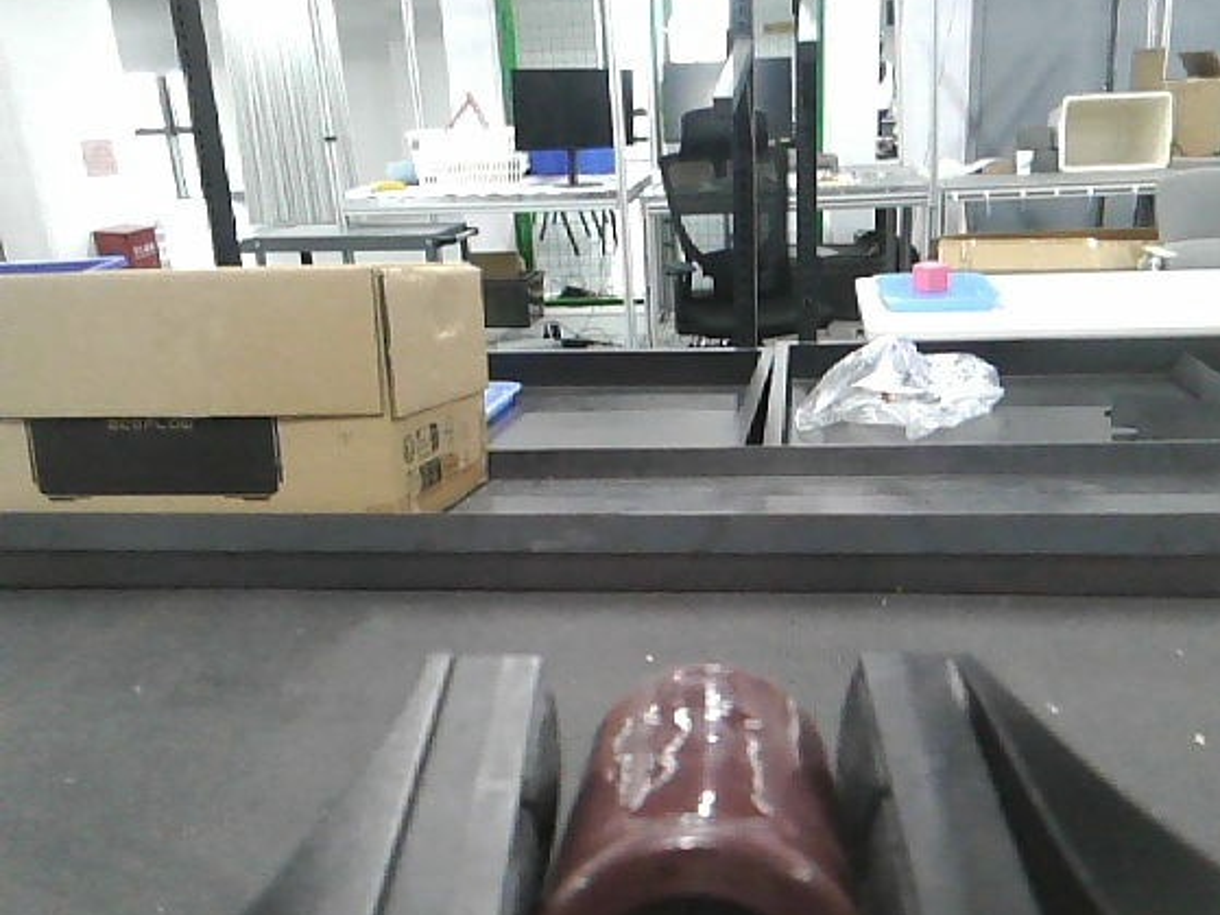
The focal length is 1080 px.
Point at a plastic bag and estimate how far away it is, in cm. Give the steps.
Pixel: (889, 385)
Opposite edges: (819, 382), (1002, 393)
Apparent span = √((1002 − 819)² + (393 − 382)²) = 183 px
Actual span ≈ 26.4 cm
Distance from the camera = focal length × actual span ÷ apparent span = 1080 × 26.4 ÷ 183 = 155.8 cm
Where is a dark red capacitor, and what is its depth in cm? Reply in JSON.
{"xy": [706, 822], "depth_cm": 9.1}
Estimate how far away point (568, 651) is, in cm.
86.4
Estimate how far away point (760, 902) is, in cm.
8.7
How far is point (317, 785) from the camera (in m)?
0.717
